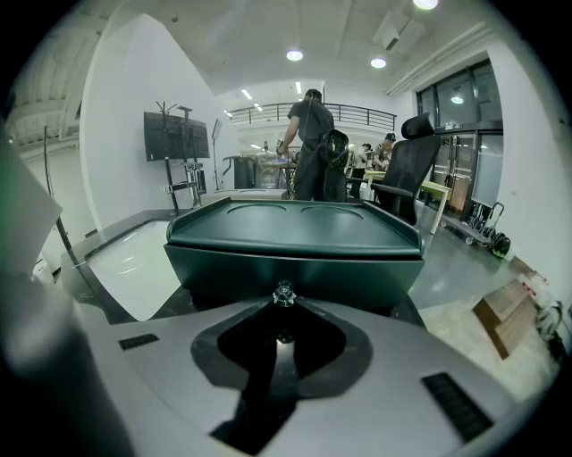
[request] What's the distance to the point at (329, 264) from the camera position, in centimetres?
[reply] Somewhere near 9.7 cm.
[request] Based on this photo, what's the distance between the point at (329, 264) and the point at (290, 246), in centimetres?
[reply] About 3.2 cm apart.
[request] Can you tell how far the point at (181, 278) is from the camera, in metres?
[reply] The point at (181, 278) sits about 0.115 m away.
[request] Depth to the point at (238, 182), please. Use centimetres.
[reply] It's 278.8 cm away.
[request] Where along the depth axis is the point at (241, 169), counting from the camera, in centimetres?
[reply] That's 268.4 cm.
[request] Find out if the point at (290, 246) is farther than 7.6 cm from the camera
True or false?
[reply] true
